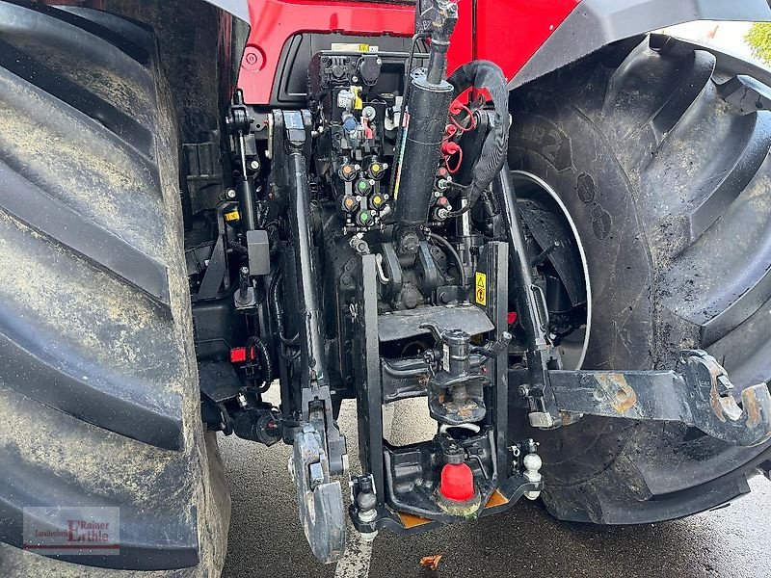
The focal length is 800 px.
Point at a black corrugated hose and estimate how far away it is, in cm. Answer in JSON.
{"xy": [501, 128], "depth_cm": 231.6}
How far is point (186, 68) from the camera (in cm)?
256.6
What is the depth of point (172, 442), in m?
1.699
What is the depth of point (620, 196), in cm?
241.0
